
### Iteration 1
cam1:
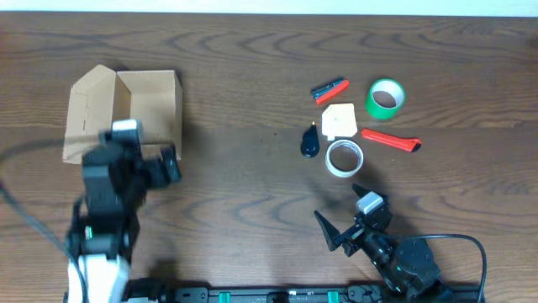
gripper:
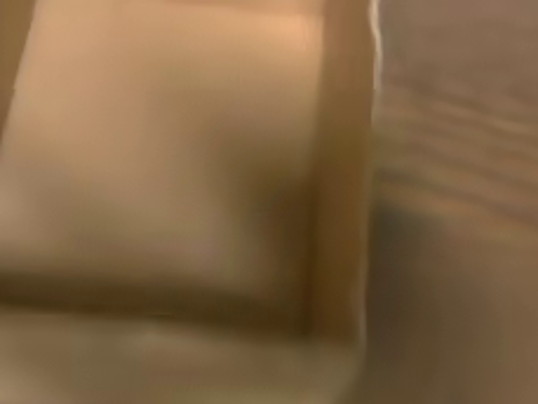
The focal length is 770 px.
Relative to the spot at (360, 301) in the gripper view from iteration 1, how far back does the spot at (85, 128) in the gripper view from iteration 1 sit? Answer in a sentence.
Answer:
With the spot at (360, 301) in the gripper view from iteration 1 set to zero depth, the spot at (85, 128) in the gripper view from iteration 1 sits at 12.4 centimetres.
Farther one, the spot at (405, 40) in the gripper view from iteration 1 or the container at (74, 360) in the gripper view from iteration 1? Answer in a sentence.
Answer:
Of the spot at (405, 40) in the gripper view from iteration 1 and the container at (74, 360) in the gripper view from iteration 1, the one sitting further away is the spot at (405, 40) in the gripper view from iteration 1.

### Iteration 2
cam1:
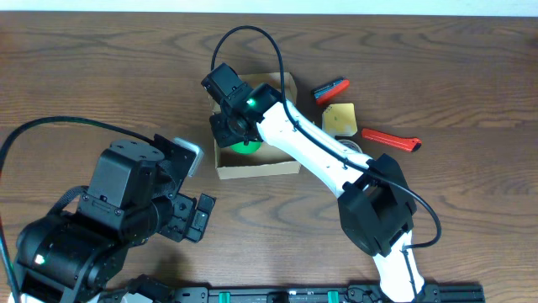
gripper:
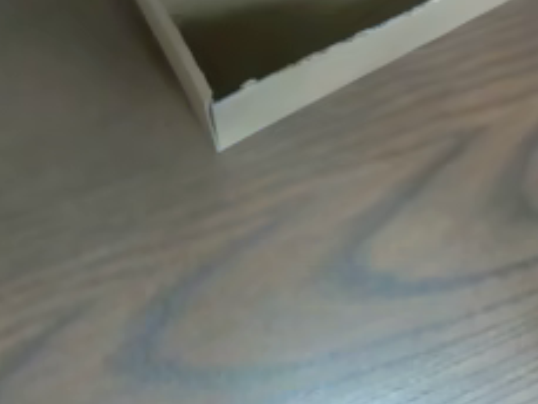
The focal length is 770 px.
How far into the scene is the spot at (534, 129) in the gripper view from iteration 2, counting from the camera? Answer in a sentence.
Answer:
The range from the camera to the spot at (534, 129) in the gripper view from iteration 2 is 39.8 centimetres.
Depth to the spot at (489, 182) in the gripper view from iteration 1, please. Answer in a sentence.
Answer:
As far as I can tell, the spot at (489, 182) in the gripper view from iteration 1 is 32.7 centimetres from the camera.

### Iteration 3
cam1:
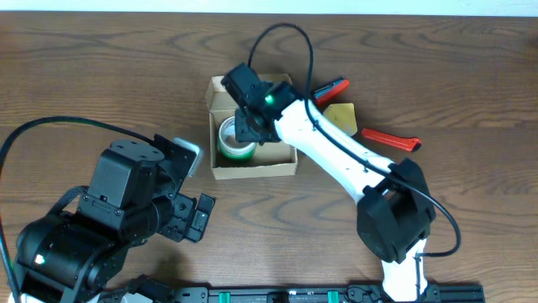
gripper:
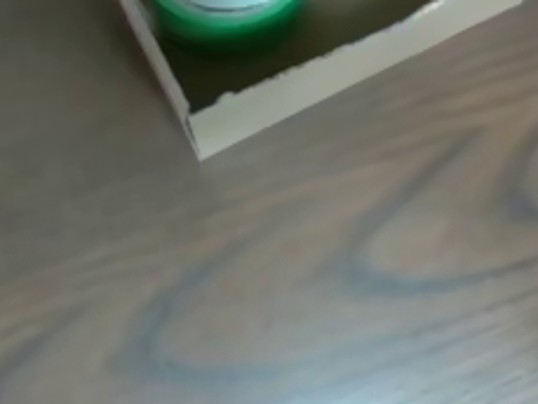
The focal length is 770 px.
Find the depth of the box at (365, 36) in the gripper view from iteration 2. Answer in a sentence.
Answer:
The camera sees the box at (365, 36) in the gripper view from iteration 2 at a depth of 31.0 centimetres.
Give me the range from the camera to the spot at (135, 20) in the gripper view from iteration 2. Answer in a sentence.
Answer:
Looking through the camera, the spot at (135, 20) in the gripper view from iteration 2 is about 40.1 centimetres away.
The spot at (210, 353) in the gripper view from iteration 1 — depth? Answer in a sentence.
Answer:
The picture puts the spot at (210, 353) in the gripper view from iteration 1 at a depth of 18.9 centimetres.
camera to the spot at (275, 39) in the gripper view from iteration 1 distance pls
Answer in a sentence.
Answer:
The spot at (275, 39) in the gripper view from iteration 1 lies at roughly 34.7 centimetres from the camera.
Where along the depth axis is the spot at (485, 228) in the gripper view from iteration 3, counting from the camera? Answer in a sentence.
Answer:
The spot at (485, 228) in the gripper view from iteration 3 sits 39.1 centimetres from the camera.
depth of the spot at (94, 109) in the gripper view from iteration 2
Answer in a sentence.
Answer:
The estimated depth of the spot at (94, 109) in the gripper view from iteration 2 from the camera is 39.5 centimetres.
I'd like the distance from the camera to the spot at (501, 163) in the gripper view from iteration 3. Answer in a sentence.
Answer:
The spot at (501, 163) in the gripper view from iteration 3 appears at a camera distance of 39.6 centimetres.
